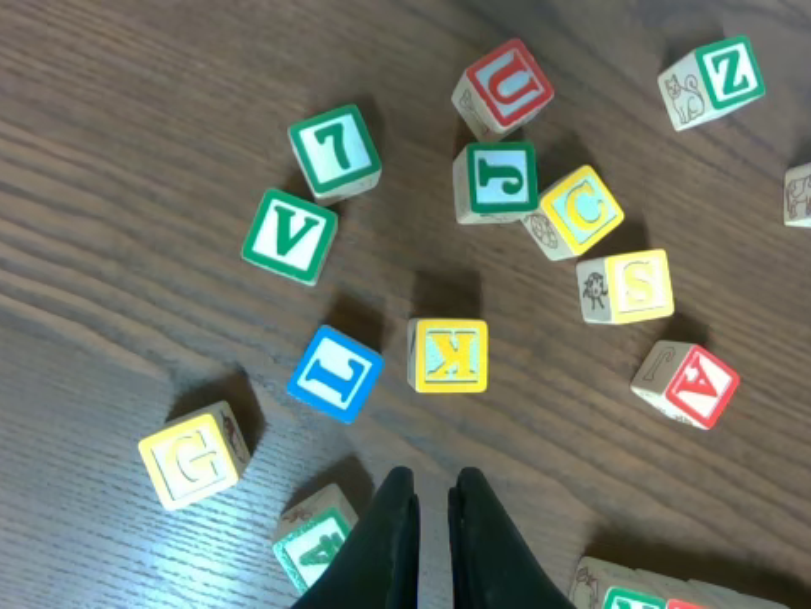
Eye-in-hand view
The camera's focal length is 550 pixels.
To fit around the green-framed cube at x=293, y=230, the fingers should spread 1.2 in.
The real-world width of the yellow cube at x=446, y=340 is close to 1.3 in.
